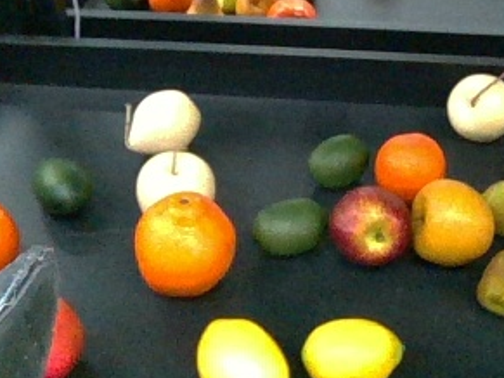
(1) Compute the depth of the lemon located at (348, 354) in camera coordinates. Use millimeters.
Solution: 558 mm
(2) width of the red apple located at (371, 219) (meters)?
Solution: 0.078 m
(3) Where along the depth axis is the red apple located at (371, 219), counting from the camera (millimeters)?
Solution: 671 mm
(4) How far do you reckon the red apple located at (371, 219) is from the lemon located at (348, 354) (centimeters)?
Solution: 15.0 cm
